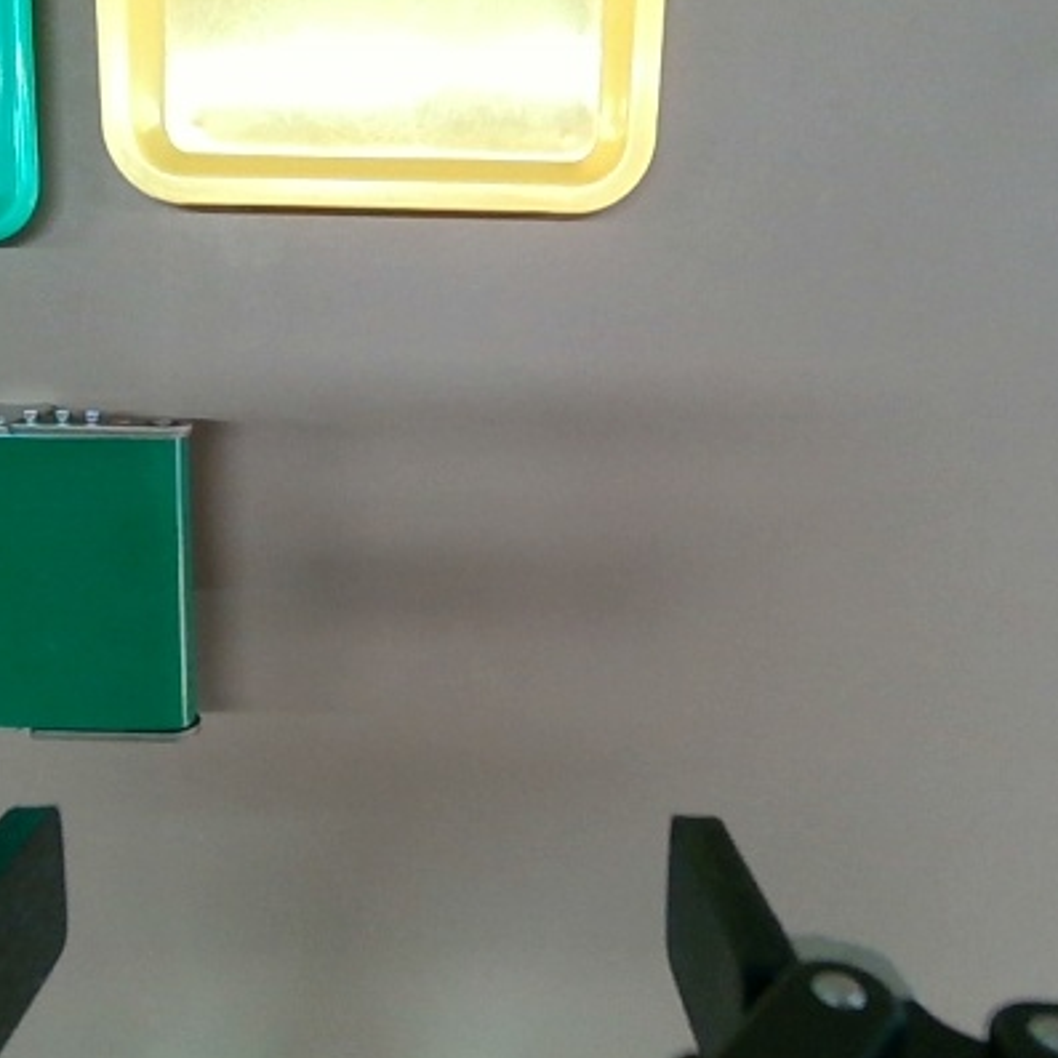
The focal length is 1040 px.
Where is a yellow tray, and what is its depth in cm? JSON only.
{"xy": [363, 14], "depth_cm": 50.4}
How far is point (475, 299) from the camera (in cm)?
53.6
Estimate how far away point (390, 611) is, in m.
0.575
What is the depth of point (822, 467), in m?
0.560
